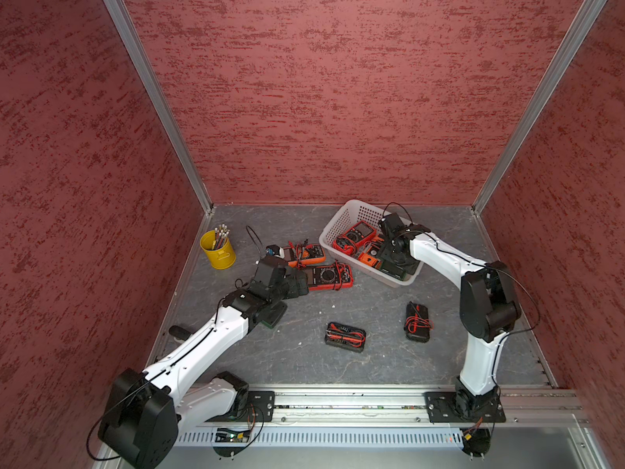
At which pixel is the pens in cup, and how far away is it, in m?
(222, 231), 0.912 m
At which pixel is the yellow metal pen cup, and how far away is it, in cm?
(223, 258), 97.2 cm
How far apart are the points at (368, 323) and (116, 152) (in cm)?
86.6
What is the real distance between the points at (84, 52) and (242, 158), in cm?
50.7
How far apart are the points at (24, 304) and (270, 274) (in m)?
0.45
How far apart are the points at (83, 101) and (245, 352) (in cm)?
75.4
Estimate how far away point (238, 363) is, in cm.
82.9
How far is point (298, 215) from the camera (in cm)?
120.2
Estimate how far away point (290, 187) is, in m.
1.19
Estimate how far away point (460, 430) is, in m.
0.73
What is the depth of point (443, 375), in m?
0.81
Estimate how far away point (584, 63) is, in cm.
75.4
